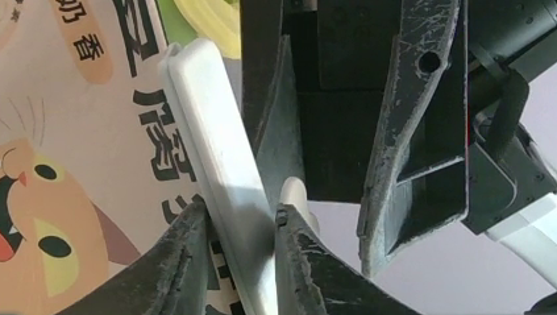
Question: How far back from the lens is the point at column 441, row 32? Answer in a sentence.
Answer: It's 207 millimeters away.

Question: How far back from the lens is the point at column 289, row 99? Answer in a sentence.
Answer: It's 238 millimeters away.

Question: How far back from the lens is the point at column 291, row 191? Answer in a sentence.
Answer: It's 231 millimeters away.

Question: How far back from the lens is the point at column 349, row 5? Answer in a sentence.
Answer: It's 236 millimeters away.

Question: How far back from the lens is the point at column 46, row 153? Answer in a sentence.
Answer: It's 156 millimeters away.

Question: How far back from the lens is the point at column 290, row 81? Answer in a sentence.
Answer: It's 238 millimeters away.

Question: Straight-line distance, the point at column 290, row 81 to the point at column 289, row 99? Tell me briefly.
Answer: Just about 8 millimeters.

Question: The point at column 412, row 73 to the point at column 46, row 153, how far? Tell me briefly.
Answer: Estimated: 127 millimeters.

